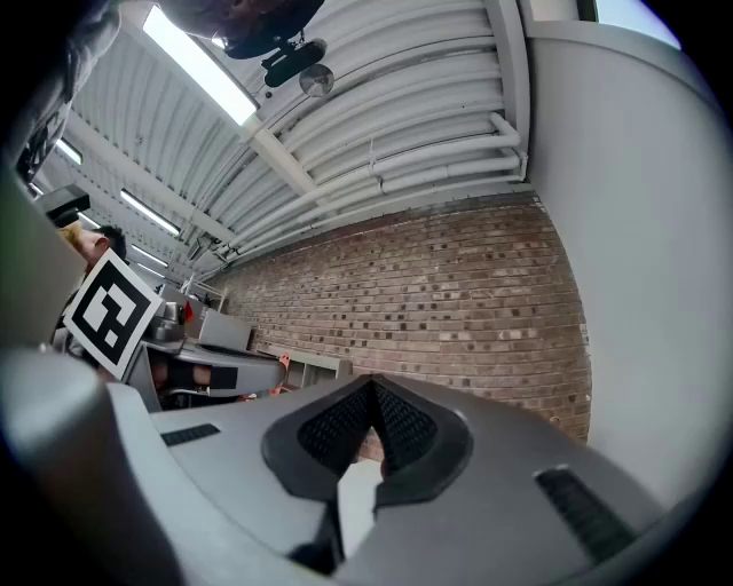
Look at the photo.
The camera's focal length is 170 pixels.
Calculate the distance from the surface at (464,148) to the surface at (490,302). Roughly 92.3 cm.
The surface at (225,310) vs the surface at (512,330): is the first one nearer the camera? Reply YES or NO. NO.
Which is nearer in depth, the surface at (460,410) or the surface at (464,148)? The surface at (460,410).
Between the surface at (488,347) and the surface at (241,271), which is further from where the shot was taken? The surface at (241,271).
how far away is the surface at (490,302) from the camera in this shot Roughly 83.5 cm.
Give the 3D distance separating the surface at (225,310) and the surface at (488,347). Roughly 315.8 cm.
